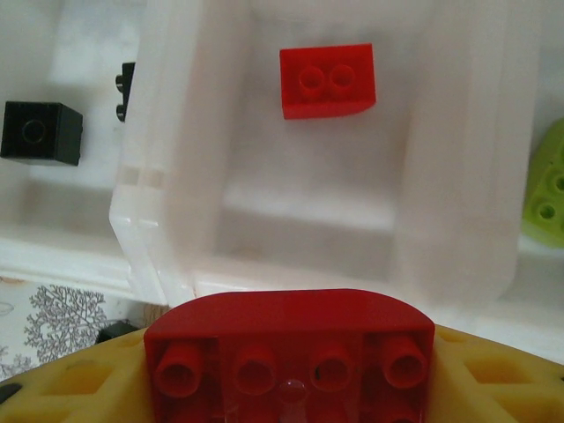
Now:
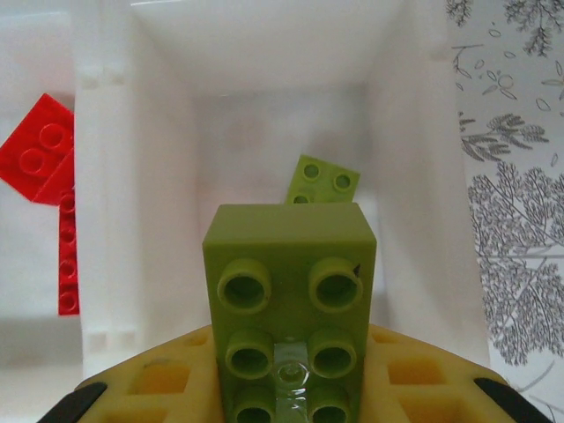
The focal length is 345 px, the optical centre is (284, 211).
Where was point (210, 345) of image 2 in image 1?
on the gripper
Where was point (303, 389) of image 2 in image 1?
moved
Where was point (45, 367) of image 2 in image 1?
[267, 263]
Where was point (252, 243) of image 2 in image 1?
moved
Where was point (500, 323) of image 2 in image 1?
out of view
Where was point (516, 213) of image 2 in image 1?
out of view
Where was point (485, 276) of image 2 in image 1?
out of view
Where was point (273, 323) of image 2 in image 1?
moved
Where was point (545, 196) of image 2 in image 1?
out of view
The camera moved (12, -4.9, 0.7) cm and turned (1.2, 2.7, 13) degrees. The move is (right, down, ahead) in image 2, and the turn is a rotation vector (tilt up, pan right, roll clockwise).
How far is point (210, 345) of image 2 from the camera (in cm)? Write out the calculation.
Match in image 1: it moves with the camera, so can't triangulate
Estimated depth ≈ 7.8 cm
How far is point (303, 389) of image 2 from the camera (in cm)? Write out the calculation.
Match in image 1: it moved, so can't triangulate
Estimated depth ≈ 7.5 cm
